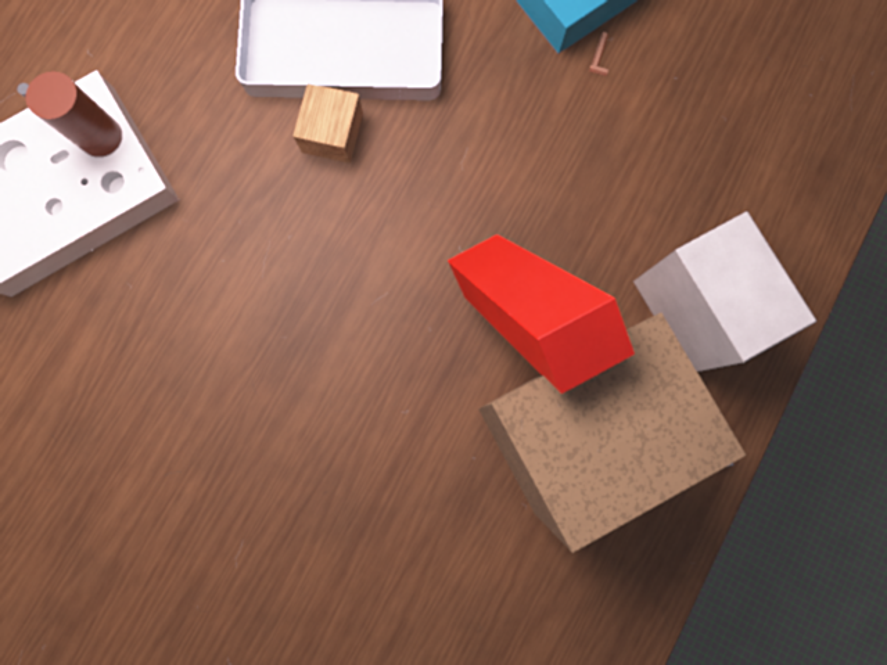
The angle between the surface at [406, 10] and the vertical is 90 degrees.
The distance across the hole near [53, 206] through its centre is 15 millimeters.
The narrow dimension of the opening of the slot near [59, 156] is 9 millimeters.
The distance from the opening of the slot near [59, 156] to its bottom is 9 millimeters.
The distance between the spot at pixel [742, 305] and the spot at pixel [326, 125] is 345 millimeters.
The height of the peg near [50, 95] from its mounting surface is 66 millimeters.
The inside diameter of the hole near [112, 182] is 20 millimeters.
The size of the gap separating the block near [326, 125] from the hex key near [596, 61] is 201 millimeters.
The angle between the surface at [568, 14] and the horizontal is 1 degree.
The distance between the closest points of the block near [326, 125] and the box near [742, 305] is 261 millimeters.
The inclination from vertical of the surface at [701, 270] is 90 degrees.
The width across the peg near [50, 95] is 36 millimeters.
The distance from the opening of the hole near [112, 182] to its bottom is 14 millimeters.
